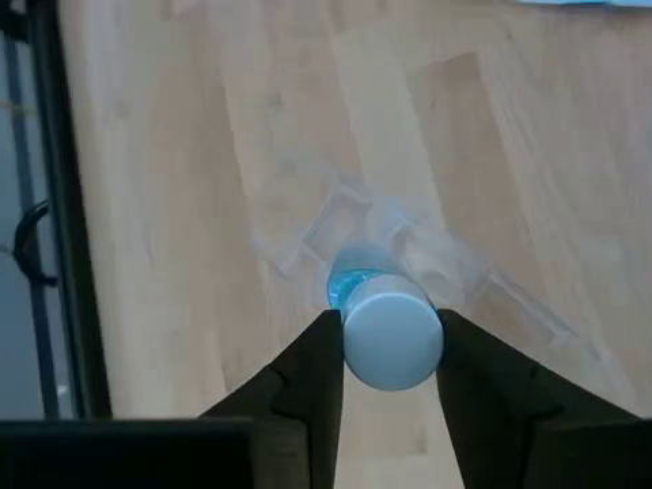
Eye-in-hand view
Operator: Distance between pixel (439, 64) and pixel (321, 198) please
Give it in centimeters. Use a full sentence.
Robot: As the crow flies, pixel (439, 64) to pixel (321, 198) is 11.9 centimeters.
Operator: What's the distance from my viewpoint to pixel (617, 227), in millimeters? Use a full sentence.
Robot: Pixel (617, 227) lies at roughly 246 millimeters from the camera.
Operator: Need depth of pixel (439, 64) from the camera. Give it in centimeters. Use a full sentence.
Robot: The depth of pixel (439, 64) is 28.9 centimeters.
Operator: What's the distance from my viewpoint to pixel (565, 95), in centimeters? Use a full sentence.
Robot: The camera is separated from pixel (565, 95) by 26.1 centimeters.
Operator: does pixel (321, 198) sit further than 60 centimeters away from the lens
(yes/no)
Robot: no
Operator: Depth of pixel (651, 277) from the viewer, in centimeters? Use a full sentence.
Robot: From the viewpoint of this photo, pixel (651, 277) is 23.9 centimeters away.
